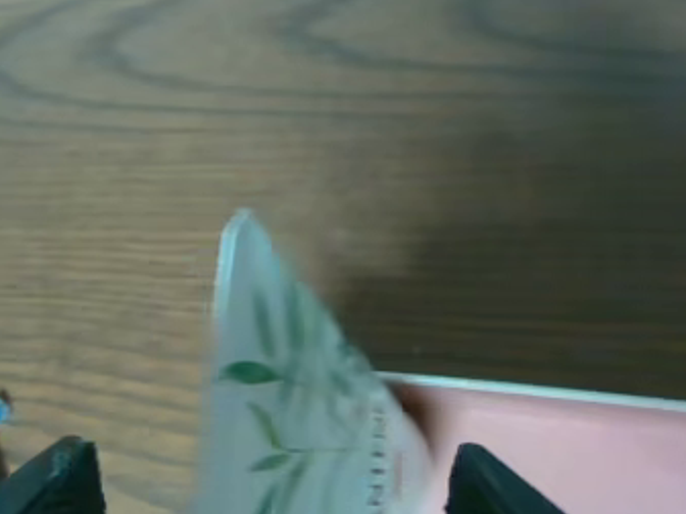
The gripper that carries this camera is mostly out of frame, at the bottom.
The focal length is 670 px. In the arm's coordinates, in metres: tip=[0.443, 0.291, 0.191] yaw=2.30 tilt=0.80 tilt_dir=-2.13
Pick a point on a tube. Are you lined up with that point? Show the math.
Tube: pixel (303, 431)
Where the gripper would land if lowered straight down: (272, 496)
Error right in the picture ≈ 0.002 m
Error up in the picture ≈ 0.010 m
Picture right, in the arm's axes = (cos(yaw), sin(yaw)) = (cos(2.30), sin(2.30)) = (-0.666, 0.746)
Picture up, in the arm's axes = (-sin(yaw), cos(yaw)) = (-0.746, -0.666)
Move = error right · picture right + error up · picture up = 0.002 · (-0.666, 0.746) + 0.010 · (-0.746, -0.666) = (-0.009, -0.005) m
Goal = tip + move = (0.443, 0.291) + (-0.009, -0.005) = (0.434, 0.286) m
Distance to move = √((-0.009)² + (-0.005)²) = 0.010 m
Lined up (within 0.02 m)? 0.010 < 0.02, so yes
